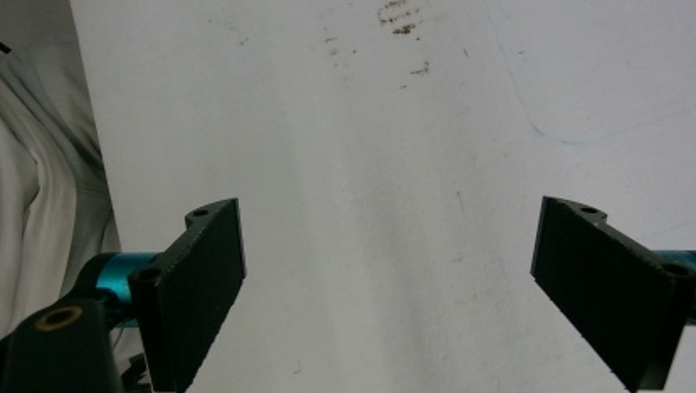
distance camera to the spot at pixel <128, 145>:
26.7 centimeters
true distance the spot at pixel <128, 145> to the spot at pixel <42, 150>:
17.0 centimeters
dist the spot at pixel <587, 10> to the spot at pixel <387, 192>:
19.6 centimeters
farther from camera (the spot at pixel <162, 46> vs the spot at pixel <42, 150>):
The spot at pixel <42, 150>
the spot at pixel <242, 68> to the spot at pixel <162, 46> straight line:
6.6 centimeters
